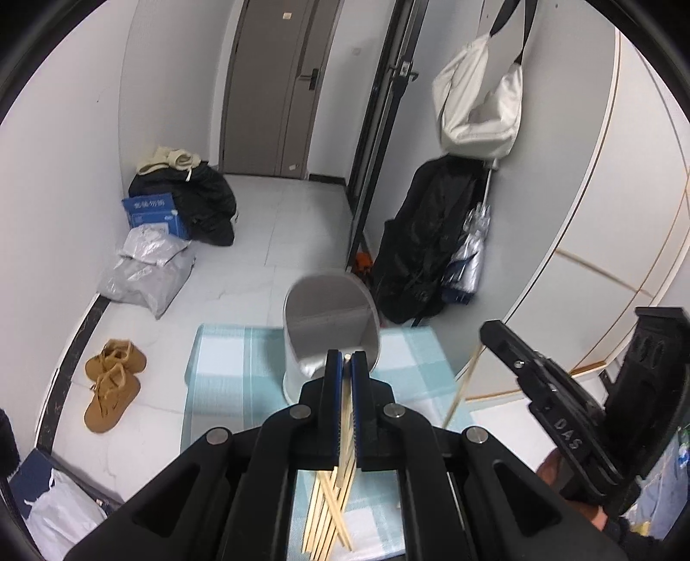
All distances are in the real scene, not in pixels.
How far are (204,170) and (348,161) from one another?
1543 millimetres

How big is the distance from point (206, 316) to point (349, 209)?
1401 millimetres

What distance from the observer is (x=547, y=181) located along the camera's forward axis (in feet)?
1.153

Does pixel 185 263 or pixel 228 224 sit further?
pixel 228 224

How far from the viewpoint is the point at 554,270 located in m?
0.406

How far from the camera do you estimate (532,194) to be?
0.395m

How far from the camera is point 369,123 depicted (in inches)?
70.68

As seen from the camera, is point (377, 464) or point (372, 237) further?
point (372, 237)

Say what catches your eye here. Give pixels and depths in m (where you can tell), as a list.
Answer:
- light blue checked cloth [224,367]: 0.361 m
- black coat [426,241]: 0.555 m
- single wooden chopstick [345,414]
- blue box [155,215]: 0.959 m
- white bag [464,86]: 0.367 m
- grey cylindrical holder [332,327]: 0.310 m

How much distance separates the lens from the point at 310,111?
189.7cm

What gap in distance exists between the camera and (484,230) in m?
0.513

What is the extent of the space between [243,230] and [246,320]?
70.9cm

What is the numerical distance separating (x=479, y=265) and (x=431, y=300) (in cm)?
15.6

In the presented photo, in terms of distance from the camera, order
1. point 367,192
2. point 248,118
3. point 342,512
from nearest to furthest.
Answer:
point 342,512 → point 367,192 → point 248,118

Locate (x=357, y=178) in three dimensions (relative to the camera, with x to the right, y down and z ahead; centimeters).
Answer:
(10.5, -96.1, 207.3)

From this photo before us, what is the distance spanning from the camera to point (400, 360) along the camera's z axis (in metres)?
0.449

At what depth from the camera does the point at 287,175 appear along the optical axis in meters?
2.291

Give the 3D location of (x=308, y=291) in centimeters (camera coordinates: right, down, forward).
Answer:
(-4.1, -0.3, 29.9)
